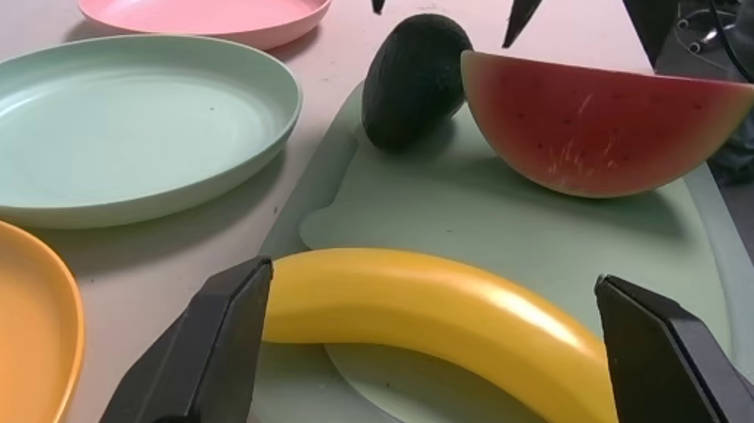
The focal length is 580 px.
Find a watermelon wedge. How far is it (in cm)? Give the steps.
Location: (592, 133)
Endpoints: (595, 198), (610, 71)
Apparent span = √((610 - 595)² + (198 - 71)²) = 128 px
Real span ≈ 6.0 cm
Distance = focal length × real span / apparent span = 580 × 6.0 / 128 = 27.2 cm
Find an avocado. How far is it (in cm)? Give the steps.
Location: (413, 89)
Endpoints: (405, 147), (425, 14)
Apparent span = √((425 - 405)² + (147 - 14)²) = 134 px
Real span ≈ 7.1 cm
Distance = focal length × real span / apparent span = 580 × 7.1 / 134 = 30.7 cm
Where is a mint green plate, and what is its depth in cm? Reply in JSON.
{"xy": [113, 130], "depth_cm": 31.8}
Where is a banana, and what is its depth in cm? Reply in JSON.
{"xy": [433, 305], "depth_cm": 18.3}
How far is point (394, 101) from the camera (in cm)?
29.9
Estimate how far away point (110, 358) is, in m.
0.21
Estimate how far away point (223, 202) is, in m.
0.28
